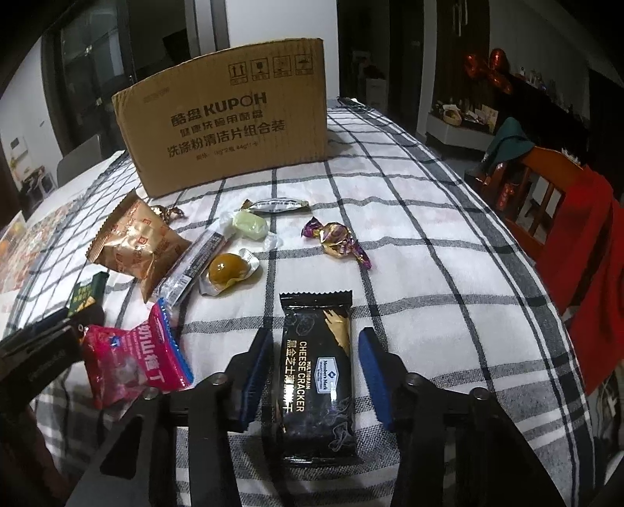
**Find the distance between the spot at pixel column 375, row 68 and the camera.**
244.6 cm

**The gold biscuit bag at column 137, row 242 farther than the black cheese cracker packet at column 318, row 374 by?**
2.8 cm

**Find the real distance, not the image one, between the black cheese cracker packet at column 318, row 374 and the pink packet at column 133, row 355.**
10.5 cm

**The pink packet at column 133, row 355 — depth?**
10.1 cm

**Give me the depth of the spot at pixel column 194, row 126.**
19.6 cm

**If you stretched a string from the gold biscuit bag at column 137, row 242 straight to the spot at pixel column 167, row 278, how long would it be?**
3.5 cm

